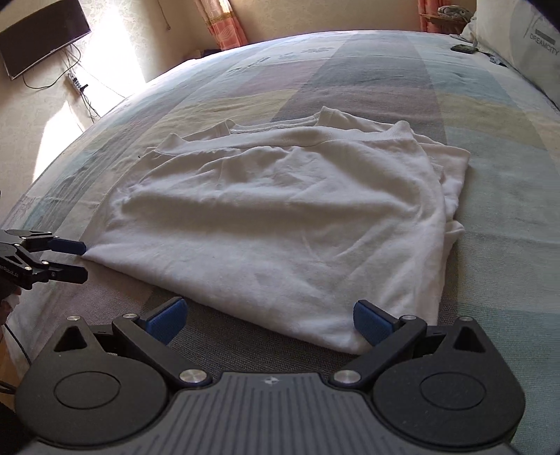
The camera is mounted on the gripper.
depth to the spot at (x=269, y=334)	0.164 meters
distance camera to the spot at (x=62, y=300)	0.247 meters
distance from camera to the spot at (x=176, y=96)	0.659 meters
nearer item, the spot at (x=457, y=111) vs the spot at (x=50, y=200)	the spot at (x=457, y=111)
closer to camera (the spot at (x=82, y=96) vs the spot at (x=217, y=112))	the spot at (x=217, y=112)
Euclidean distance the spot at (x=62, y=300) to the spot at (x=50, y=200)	0.460 meters
